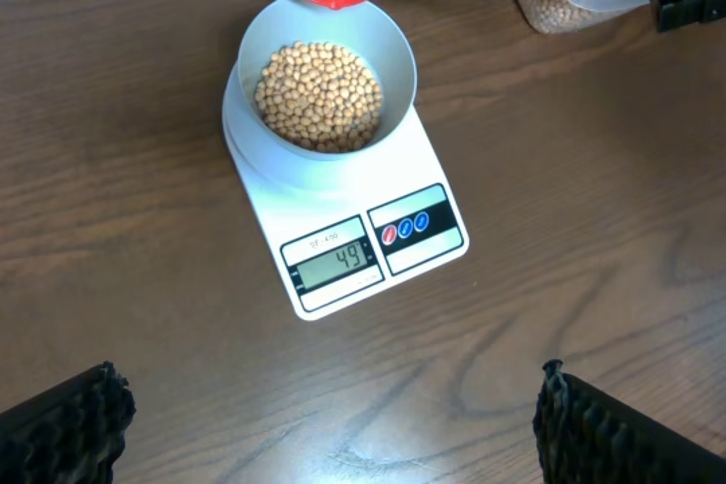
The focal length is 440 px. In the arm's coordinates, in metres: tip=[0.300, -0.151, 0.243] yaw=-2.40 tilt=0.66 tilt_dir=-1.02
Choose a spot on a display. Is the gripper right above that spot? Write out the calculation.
Display: pixel (343, 260)
Where the gripper would land: (287, 346)
Error right in the picture: about 0.040 m
Error up in the picture: about 0.066 m
Picture right, in the arm's axes = (cos(yaw), sin(yaw)) = (cos(-2.40), sin(-2.40)) = (-0.737, -0.675)
Picture up, in the arm's axes = (-sin(yaw), cos(yaw)) = (0.675, -0.737)
Move = error right * picture right + error up * picture up = 0.040 * (-0.737, -0.675) + 0.066 * (0.675, -0.737) = (0.015, -0.076) m
Target = tip + move = (0.300, -0.151) + (0.015, -0.076) = (0.315, -0.227) m
Length of the move = sqrt(0.015^2 + (-0.076)^2) = 0.077 m
Lined up (within 0.02 m)? 0.077 >= 0.02, so no
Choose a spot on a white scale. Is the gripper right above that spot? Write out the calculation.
White scale: pixel (358, 215)
Where the gripper would land: (287, 346)
Error right in the picture: about 0.051 m
Error up in the picture: about 0.100 m
Picture right, in the arm's axes = (cos(yaw), sin(yaw)) = (cos(-2.40), sin(-2.40)) = (-0.737, -0.675)
Picture up, in the arm's axes = (-sin(yaw), cos(yaw)) = (0.675, -0.737)
Move = error right * picture right + error up * picture up = 0.051 * (-0.737, -0.675) + 0.100 * (0.675, -0.737) = (0.030, -0.108) m
Target = tip + move = (0.300, -0.151) + (0.030, -0.108) = (0.330, -0.259) m
Length of the move = sqrt(0.030^2 + (-0.108)^2) = 0.112 m
Lined up (within 0.02 m)? 0.112 >= 0.02, so no
